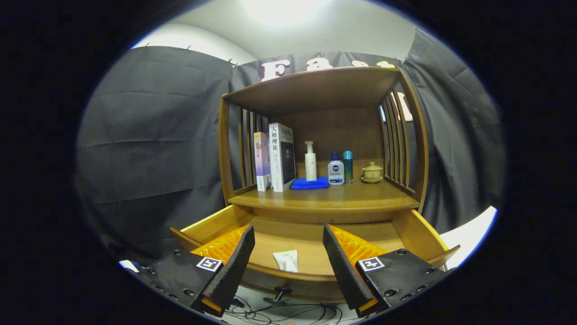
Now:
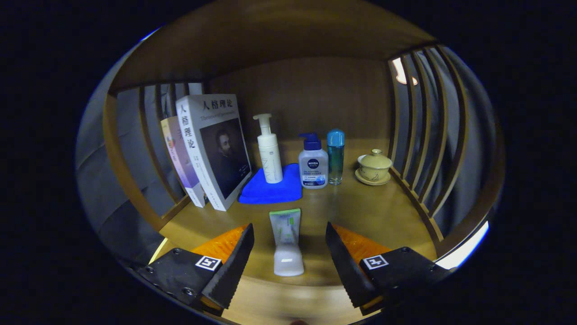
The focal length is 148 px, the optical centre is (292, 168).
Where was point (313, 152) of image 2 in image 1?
[335, 161]
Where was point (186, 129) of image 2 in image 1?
[274, 139]
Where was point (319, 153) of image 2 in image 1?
[339, 162]
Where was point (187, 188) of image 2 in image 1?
[258, 176]
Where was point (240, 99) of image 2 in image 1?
[293, 133]
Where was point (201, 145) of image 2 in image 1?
[280, 150]
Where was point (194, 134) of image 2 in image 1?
[278, 143]
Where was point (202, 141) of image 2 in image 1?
[280, 148]
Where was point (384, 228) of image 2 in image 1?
[376, 194]
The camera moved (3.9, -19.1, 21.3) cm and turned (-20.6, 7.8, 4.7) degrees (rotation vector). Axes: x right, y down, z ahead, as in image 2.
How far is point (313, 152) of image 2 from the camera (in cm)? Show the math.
Match in image 1: (335, 161)
Lens distortion: small
Corrected for the turn = (335, 161) rotated by (20.6, -7.8, -4.7) degrees = (313, 102)
Disparity in y = 102 − 152 = -50 px
Pixels from centre = 102 − 168 = -66 px
Depth = (focal length × move down − pixels from centre × move ahead) / disparity = (148 × (-19.1) − (-66) × 21.3) / (-50) = (-2826.8 − (-1405.8)) / (-50) = -1421 / (-50) = 28.4 cm
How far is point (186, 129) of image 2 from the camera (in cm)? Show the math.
Match in image 1: (274, 139)
Lens distortion: too large to triangulate
Depth by eye ≈ 19.6 cm
